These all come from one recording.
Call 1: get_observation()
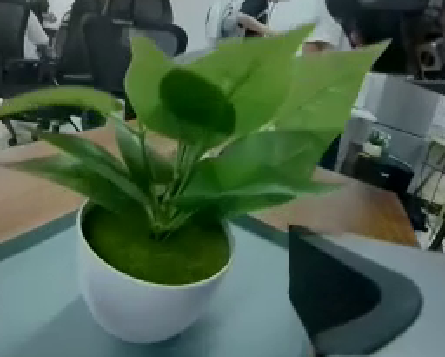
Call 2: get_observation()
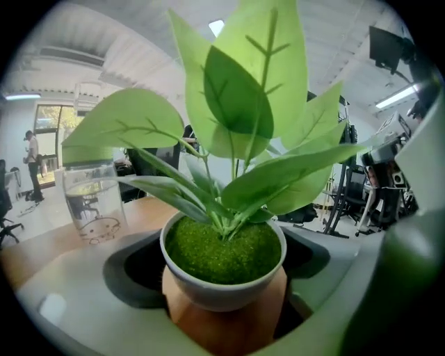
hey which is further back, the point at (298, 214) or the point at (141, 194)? The point at (298, 214), by depth.
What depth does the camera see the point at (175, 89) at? Maybe 249.4 centimeters.
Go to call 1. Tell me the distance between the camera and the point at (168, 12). I'd say 90.4 centimeters.
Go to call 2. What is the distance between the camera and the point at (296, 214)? 137.6 centimeters.
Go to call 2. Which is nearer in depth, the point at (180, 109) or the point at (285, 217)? The point at (285, 217), it seems.
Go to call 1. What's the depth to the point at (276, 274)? 26.1 centimeters, roughly.
